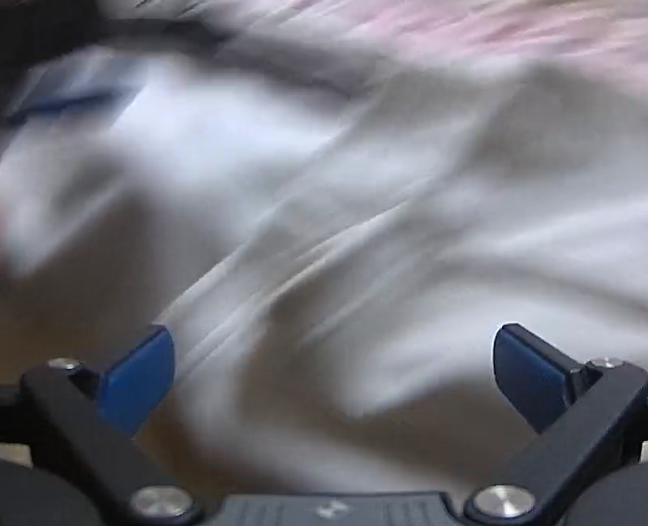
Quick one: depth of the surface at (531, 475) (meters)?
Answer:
The camera is 0.065 meters from the surface at (531, 475).
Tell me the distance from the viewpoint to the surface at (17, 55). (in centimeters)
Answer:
Estimated at 14.1 centimeters.
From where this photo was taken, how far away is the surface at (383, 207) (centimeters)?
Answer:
27.1 centimeters.
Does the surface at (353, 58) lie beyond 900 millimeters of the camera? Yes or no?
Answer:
No.
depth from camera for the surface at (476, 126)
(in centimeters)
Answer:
29.2 centimeters, roughly.
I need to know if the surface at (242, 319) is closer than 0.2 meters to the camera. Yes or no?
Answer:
No.
